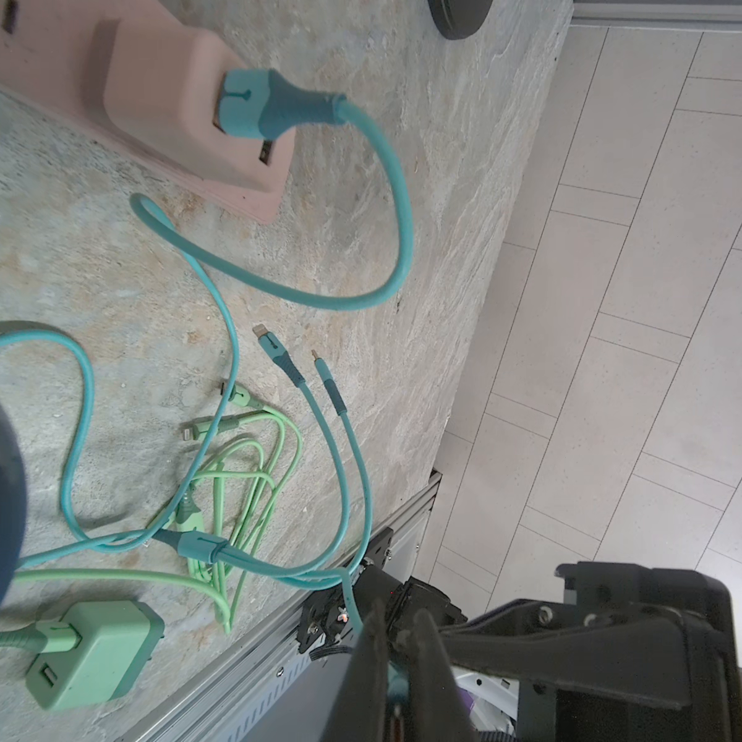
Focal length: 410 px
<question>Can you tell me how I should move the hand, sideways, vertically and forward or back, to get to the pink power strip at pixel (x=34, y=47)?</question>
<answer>96 millimeters left, then 114 millimeters up, then 74 millimeters forward</answer>
